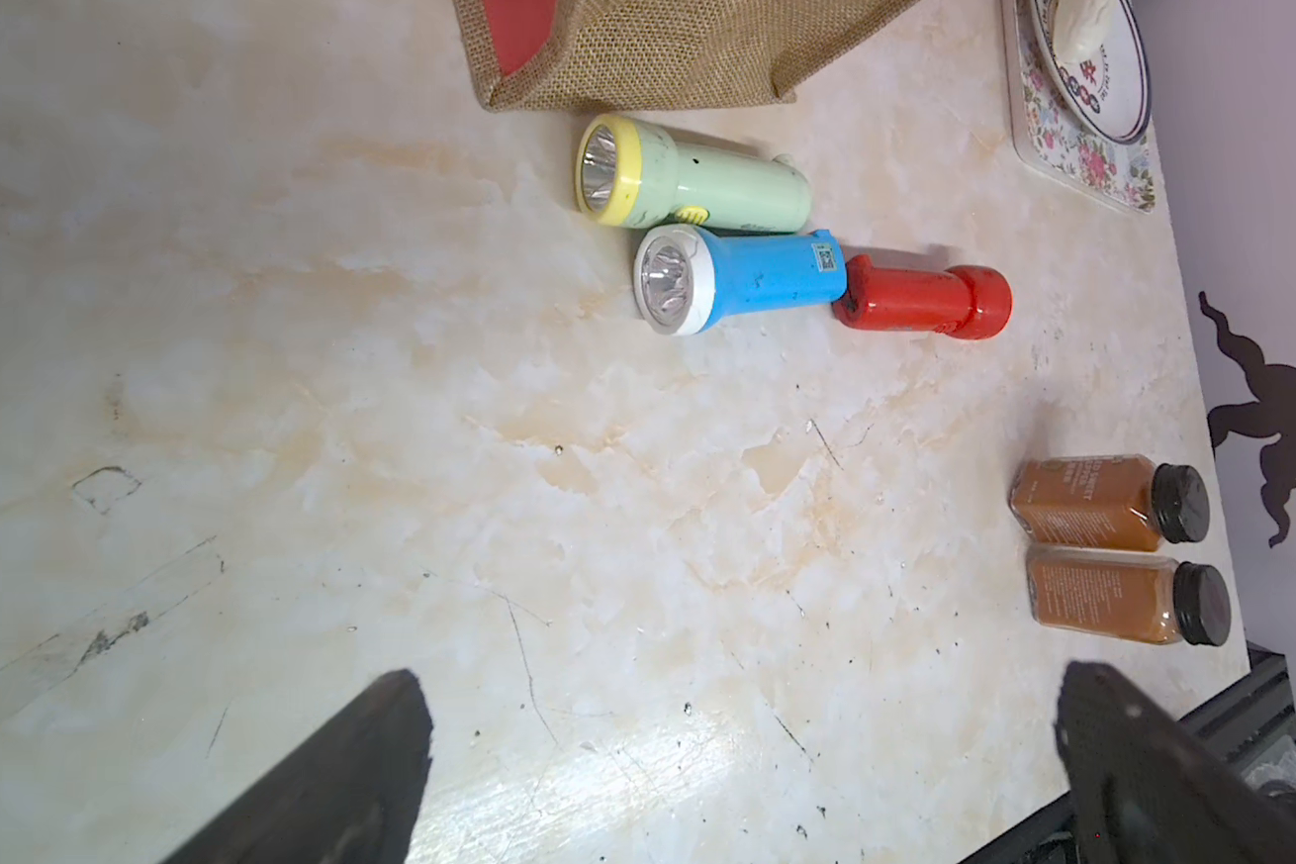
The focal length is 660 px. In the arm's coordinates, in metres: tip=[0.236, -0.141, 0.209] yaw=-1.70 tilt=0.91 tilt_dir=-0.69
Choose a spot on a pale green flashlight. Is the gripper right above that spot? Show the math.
Pale green flashlight: at (694, 174)
Where the gripper would land: (447, 603)
Gap right in the image ≈ 0.081 m
Gap up in the image ≈ 0.174 m
Image right, in the arm's axes = (cos(yaw), sin(yaw)) = (cos(-1.70), sin(-1.70)) = (-0.129, -0.992)
Image up, in the arm's axes = (-sin(yaw), cos(yaw)) = (0.992, -0.129)
Move = gap right * image right + gap up * image up = 0.081 * (-0.129, -0.992) + 0.174 * (0.992, -0.129) = (0.162, -0.103) m
Target = tip + move = (0.236, -0.141) + (0.162, -0.103) = (0.398, -0.244) m
Length of the move = sqrt(0.162^2 + (-0.103)^2) = 0.192 m
Lined up (within 0.02 m)? 0.192 >= 0.02, so no
